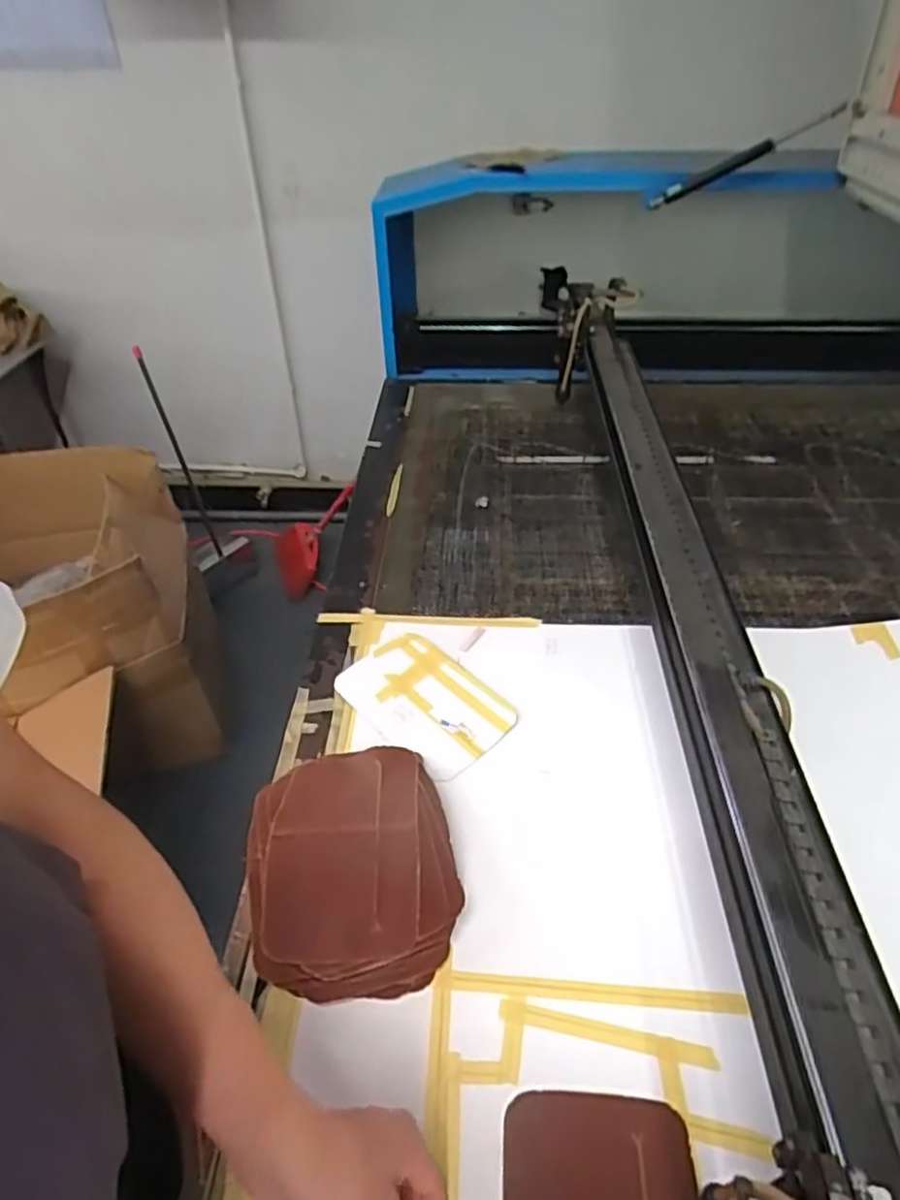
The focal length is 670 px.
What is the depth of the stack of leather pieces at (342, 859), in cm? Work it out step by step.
Edges: (355, 752), (355, 999)
True size: about 22.6 cm
Size in the image = 999 - 752 = 247 px
Depth = focal length * true size / size in the image = 670 * 22.6 / 247 = 61.3 cm
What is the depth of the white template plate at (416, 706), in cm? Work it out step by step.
Edges: (364, 656), (485, 756)
True size: about 18.4 cm
Size in the image = sqrt((485 - 364)^2 + (756 - 656)^2) = 157 px
Depth = focal length * true size / size in the image = 670 * 18.4 / 157 = 78.5 cm
